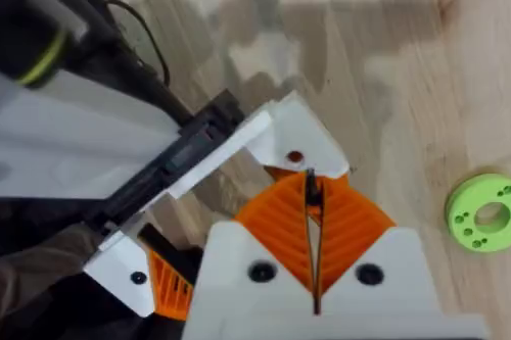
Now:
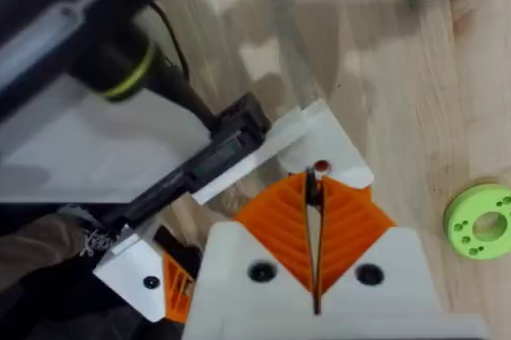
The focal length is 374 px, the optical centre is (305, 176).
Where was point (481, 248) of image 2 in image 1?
[485, 240]
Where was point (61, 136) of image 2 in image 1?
[11, 129]
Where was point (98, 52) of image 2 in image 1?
[3, 38]
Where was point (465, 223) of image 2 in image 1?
[466, 214]
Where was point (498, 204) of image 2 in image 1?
[499, 194]
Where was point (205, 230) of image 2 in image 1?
[206, 230]
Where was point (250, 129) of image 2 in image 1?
[217, 122]
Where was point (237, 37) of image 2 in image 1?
[225, 38]
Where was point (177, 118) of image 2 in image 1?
[140, 113]
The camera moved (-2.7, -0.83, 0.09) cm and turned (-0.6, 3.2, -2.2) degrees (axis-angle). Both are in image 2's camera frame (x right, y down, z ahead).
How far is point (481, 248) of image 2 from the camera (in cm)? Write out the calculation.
In image 1: (485, 240)
Lens distortion: small
Without the rotation = (485, 240) rotated by (0.6, -3.2, 2.2) degrees = (457, 241)
Disparity in x = 457 - 481 = -24 px
Pixels from centre = 457 - 305 = 152 px
Depth = (focal length × move right - pixels from centre × move ahead) / disparity = (374 × (-2.7) - 152 × 0.09) / (-24) = (-1009.8 - 13.68) / (-24) = -1023.48 / (-24) = 42.6 cm
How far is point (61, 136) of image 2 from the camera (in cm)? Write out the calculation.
In image 1: (11, 129)
Lens distortion: small
Without the rotation = (11, 129) rotated by (0.6, -3.2, 2.2) degrees = (-23, 110)
Disparity in x = -23 - 61 = -84 px
Pixels from centre = -23 - 305 = -328 px
Depth = (focal length × move right - pixels from centre × move ahead) / disparity = (374 × (-2.7) - (-328) × 0.09) / (-84) = (-1009.8 - (-29.52)) / (-84) = -980.28 / (-84) = 11.7 cm
